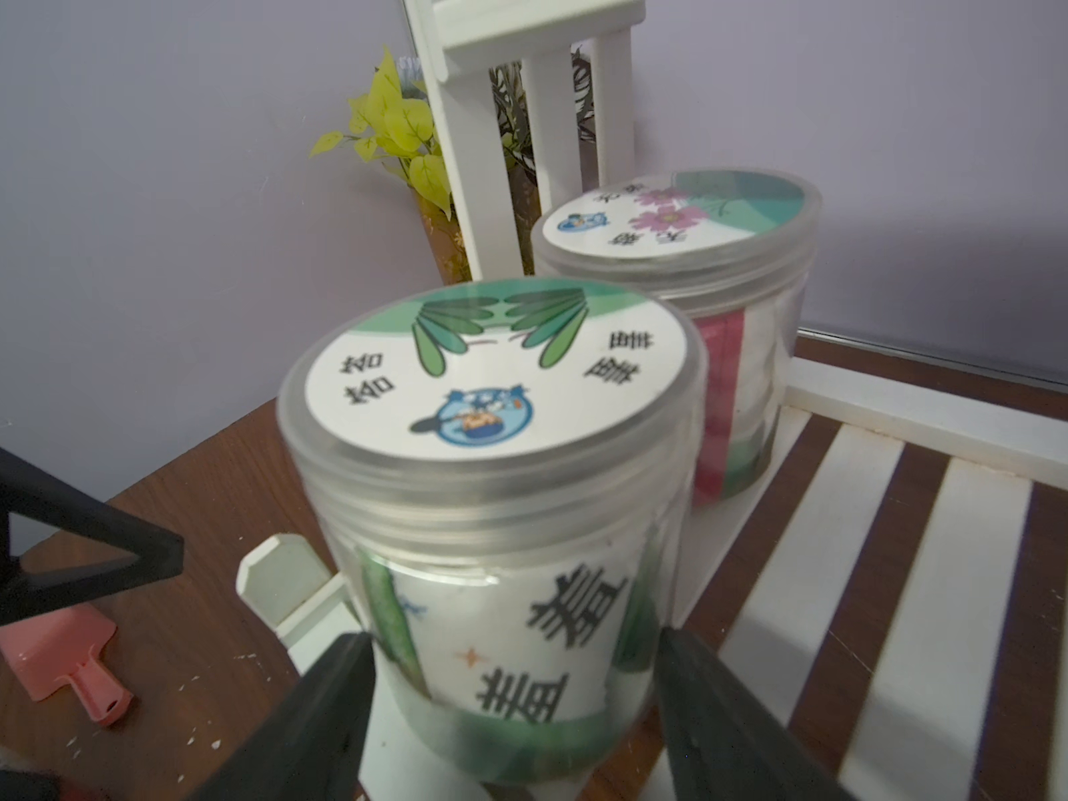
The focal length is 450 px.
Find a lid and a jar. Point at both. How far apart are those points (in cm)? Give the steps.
Lid: at (697, 231), depth ~ 12.7 cm
Jar: at (492, 421), depth ~ 7.9 cm
Difference across the image ~ 7.4 cm
Depth difference = 12.7 - 7.9 = 4.8 cm
Straight-line distance = sqrt(difference across the image**2 + depth difference**2) = sqrt(7.4**2 + 4.8**2) = 8.8 cm
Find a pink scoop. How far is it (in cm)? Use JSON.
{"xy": [51, 646], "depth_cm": 31.5}
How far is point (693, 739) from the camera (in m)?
0.078
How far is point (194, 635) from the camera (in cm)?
34.0
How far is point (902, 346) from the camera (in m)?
0.430
